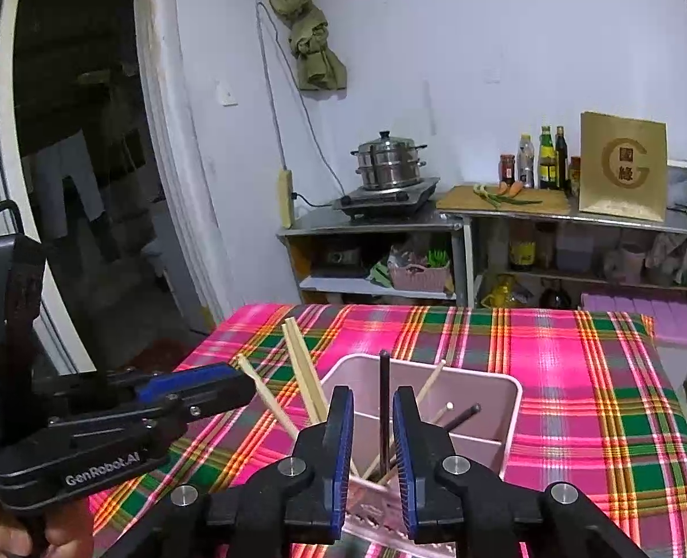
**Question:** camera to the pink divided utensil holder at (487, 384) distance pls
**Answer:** The distance between the lens and the pink divided utensil holder at (487, 384) is 235 millimeters.

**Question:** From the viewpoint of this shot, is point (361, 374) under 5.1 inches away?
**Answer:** no

